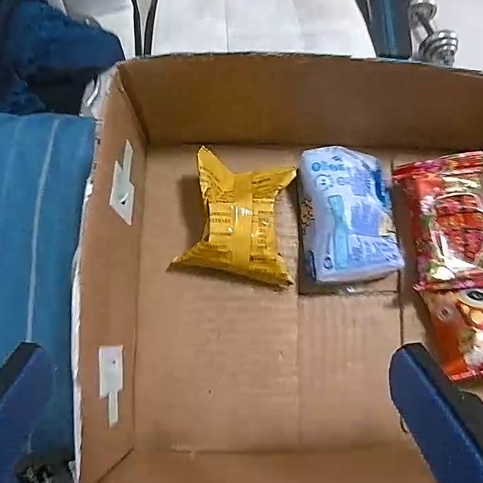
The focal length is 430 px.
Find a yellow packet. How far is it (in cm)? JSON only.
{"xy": [237, 221], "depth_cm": 30.7}
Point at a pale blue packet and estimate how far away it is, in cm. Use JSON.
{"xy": [346, 221], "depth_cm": 30.4}
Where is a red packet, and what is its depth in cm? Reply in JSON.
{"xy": [451, 218], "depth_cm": 28.5}
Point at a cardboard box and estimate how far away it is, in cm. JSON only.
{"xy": [110, 277], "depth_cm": 26.7}
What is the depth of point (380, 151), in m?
0.350
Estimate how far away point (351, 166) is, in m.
0.312
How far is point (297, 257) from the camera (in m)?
0.334
